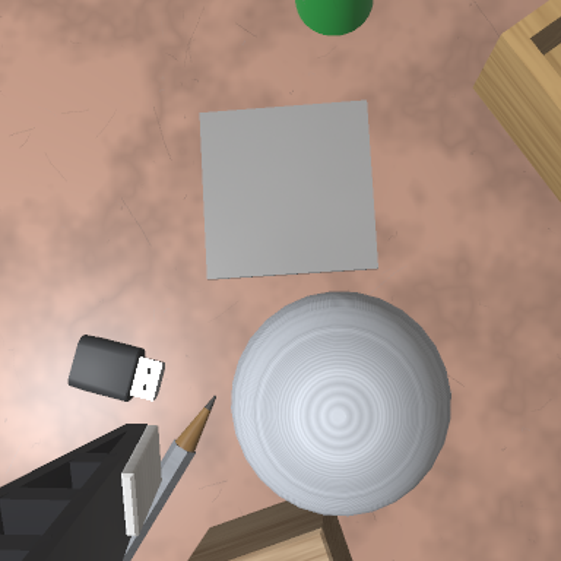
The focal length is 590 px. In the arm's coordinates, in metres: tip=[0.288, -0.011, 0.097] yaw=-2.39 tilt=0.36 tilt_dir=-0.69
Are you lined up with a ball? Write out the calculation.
Ball: pixel (341, 403)
Where the gripper would land: (359, 415)
Offset right in the image ≈ -0.004 m
Offset up in the image ≈ 0.003 m
Image right, in the arm's axes = (cos(yaw), sin(yaw)) = (cos(-2.39), sin(-2.39)) = (-0.731, -0.683)
Image up, in the arm's axes = (-sin(yaw), cos(yaw)) = (0.683, -0.731)
Move = offset right × image right + offset up × image up = -0.004 × (-0.731, -0.683) + 0.003 × (0.683, -0.731) = (0.005, 0.001) m
Goal = tip + move = (0.288, -0.011) + (0.005, 0.001) = (0.293, -0.010) m
Length of the move = √(0.005² + 0.001²) = 0.005 m
Lined up (within 0.02 m)? 0.005 < 0.02, so yes
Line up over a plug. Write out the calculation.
Plug: pixel (114, 370)
Where the gripper would land: (359, 415)
Offset right in the image ≈ -0.086 m
Offset up in the image ≈ 0.005 m
Image right, in the arm's axes = (cos(yaw), sin(yaw)) = (cos(-2.39), sin(-2.39)) = (-0.731, -0.683)
Image up, in the arm's axes = (-sin(yaw), cos(yaw)) = (0.683, -0.731)
Move = offset right × image right + offset up × image up = -0.086 × (-0.731, -0.683) + 0.005 × (0.683, -0.731) = (0.066, 0.055) m
Goal = tip + move = (0.288, -0.011) + (0.066, 0.055) = (0.354, 0.044) m
Length of the move = √(0.066² + 0.055²) = 0.086 m
Lined up before the move (within 0.02 m)? 0.086 ≥ 0.02, so no
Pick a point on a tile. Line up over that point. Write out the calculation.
Tile: pixel (288, 190)
Where the gripper would land: (359, 415)
Offset right in the image ≈ -0.026 m
Offset up in the image ≈ 0.072 m
Image right, in the arm's axes = (cos(yaw), sin(yaw)) = (cos(-2.39), sin(-2.39)) = (-0.731, -0.683)
Image up, in the arm's axes = (-sin(yaw), cos(yaw)) = (0.683, -0.731)
Move = offset right × image right + offset up × image up = -0.026 × (-0.731, -0.683) + 0.072 × (0.683, -0.731) = (0.068, -0.035) m
Goal = tip + move = (0.288, -0.011) + (0.068, -0.035) = (0.356, -0.046) m
Length of the move = √(0.068² + (-0.035)²) = 0.076 m
Lined up before the move (within 0.02 m)? 0.076 ≥ 0.02, so no
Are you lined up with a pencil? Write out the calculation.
Pencil: pixel (173, 472)
Where the gripper would land: (359, 415)
Offset right in the image ≈ -0.064 m
Offset up in the image ≈ -0.030 m
Image right, in the arm's axes = (cos(yaw), sin(yaw)) = (cos(-2.39), sin(-2.39)) = (-0.731, -0.683)
Image up, in the arm's axes = (-sin(yaw), cos(yaw)) = (0.683, -0.731)
Move = offset right × image right + offset up × image up = -0.064 × (-0.731, -0.683) + (-0.030) × (0.683, -0.731) = (0.026, 0.066) m
Goal = tip + move = (0.288, -0.011) + (0.026, 0.066) = (0.314, 0.055) m
Length of the move = √(0.026² + 0.066²) = 0.071 m
Lined up (within 0.02 m)? 0.071 ≥ 0.02, so no
